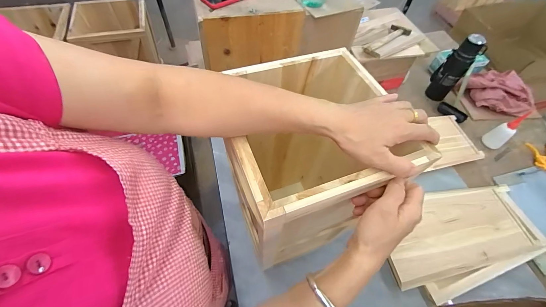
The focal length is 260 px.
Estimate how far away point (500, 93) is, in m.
1.002
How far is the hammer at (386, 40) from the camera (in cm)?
90.0
